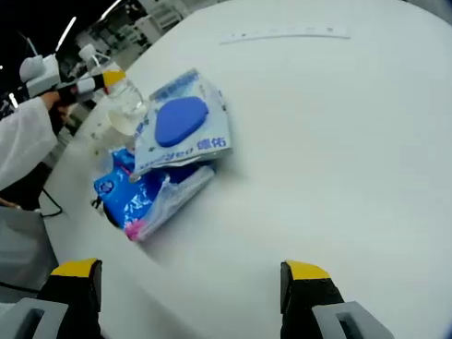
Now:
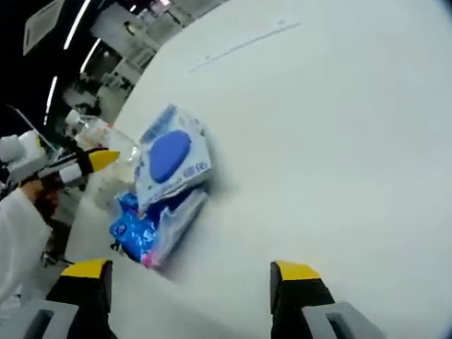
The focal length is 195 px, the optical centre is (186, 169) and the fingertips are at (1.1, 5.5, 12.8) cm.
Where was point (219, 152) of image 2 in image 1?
[237, 132]
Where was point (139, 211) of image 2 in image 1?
[134, 172]
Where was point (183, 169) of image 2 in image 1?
[196, 140]
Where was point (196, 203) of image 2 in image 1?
[201, 181]
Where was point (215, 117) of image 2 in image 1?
[239, 95]
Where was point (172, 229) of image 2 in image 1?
[168, 203]
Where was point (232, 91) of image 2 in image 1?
[265, 76]
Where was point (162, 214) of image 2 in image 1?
[164, 184]
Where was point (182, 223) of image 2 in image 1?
[180, 199]
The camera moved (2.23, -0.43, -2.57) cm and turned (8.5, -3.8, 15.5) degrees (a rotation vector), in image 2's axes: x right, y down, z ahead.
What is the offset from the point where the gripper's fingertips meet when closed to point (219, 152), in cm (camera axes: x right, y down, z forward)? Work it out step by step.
Same point in image 1: (237, 132)
Lens distortion: small
Without the rotation = (237, 132) rotated by (-8.5, 3.8, -15.5) degrees = (242, 147)
Shift in x = 242 - 219 = 23 px
Pixels from centre = 242 - 186 = 56 px
Depth = (focal length * move right - pixels from centre * move ahead) / shift = (195 * 2.23 - 56 * (-2.57)) / 23 = (434.85 - (-143.92)) / 23 = 578.77 / 23 = 25.2 cm
Right of the camera = (x - centre x) * depth / focal length = (219 - 186) * 25.2 / 195 = 4.3 cm
Down from the camera = (y - centre y) * depth / focal length = (152 - 169) * 25.2 / 195 = -2.2 cm
From the fingertips = (right, down, depth) - fingertips = (4.3, -2.2, 25.2) - (1.1, 5.5, 12.8) = (3.2, -7.7, 12.4) cm
Would the fingertips close on that exact spot? no
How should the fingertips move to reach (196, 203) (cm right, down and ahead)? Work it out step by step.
Same point in image 1: (201, 181)
Lens distortion: small
Without the rotation = (201, 181) rotated by (-8.5, 3.8, -15.5) degrees = (221, 204)
Shift in x = 221 - 196 = 25 px
Pixels from centre = 221 - 186 = 35 px
Depth = (focal length * move right - pixels from centre * move ahead) / shift = (195 * 2.23 - 35 * (-2.57)) / 25 = (434.85 - (-89.95)) / 25 = 524.8 / 25 = 21.0 cm
Right of the camera = (x - centre x) * depth / focal length = (196 - 186) * 21.0 / 195 = 1.1 cm
Down from the camera = (y - centre y) * depth / focal length = (203 - 169) * 21.0 / 195 = 3.7 cm
From the fingertips = (right, down, depth) - fingertips = (1.1, 3.7, 21.0) - (1.1, 5.5, 12.8) = (0.0, -1.8, 8.2) cm
Would the fingertips close on that exact spot? no
